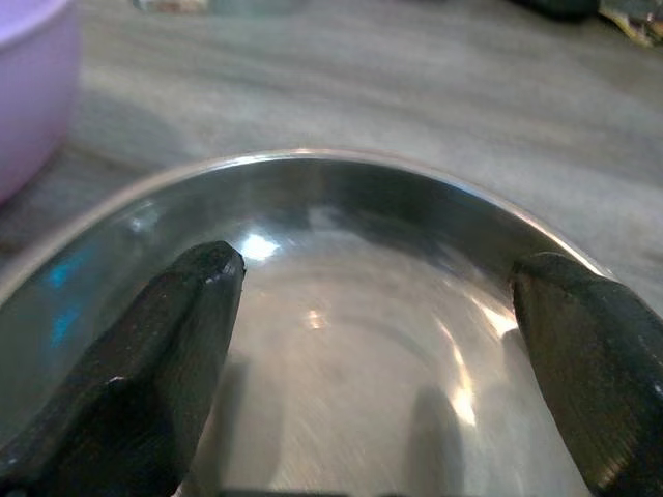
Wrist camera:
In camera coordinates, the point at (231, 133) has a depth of 17.1 cm.
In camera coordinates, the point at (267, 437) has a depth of 10.7 cm.
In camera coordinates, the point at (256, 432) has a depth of 10.8 cm.
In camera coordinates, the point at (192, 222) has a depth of 12.9 cm.
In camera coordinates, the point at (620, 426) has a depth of 6.2 cm.
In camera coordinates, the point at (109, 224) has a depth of 11.5 cm.
